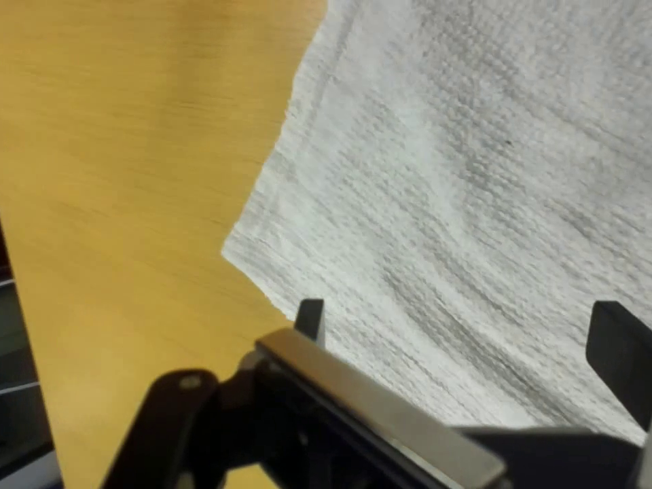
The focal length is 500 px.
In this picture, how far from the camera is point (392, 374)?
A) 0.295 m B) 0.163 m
A
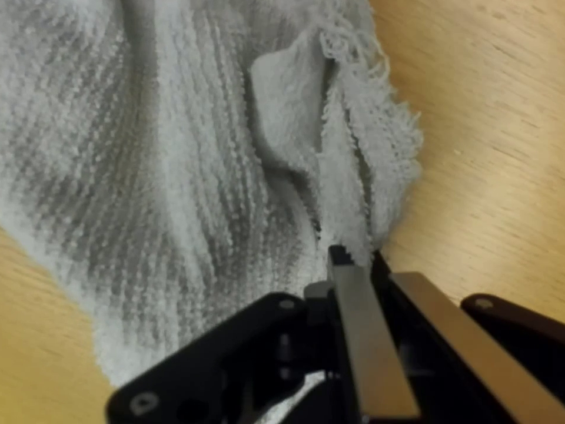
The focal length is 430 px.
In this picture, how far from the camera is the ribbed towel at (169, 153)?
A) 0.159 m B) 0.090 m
A
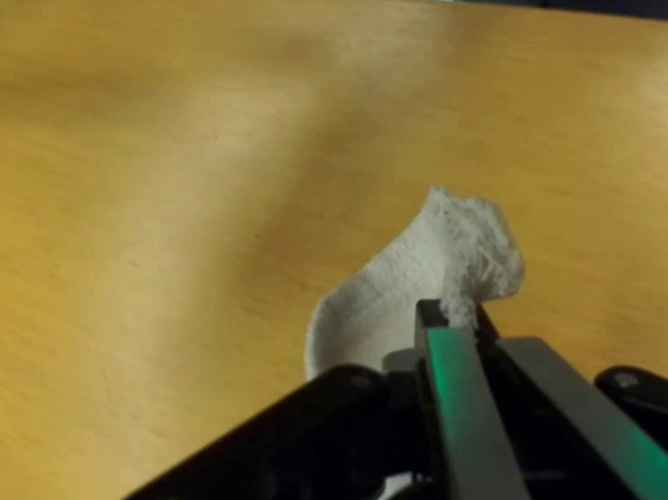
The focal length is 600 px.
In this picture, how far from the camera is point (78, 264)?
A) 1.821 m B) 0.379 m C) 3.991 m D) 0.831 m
B
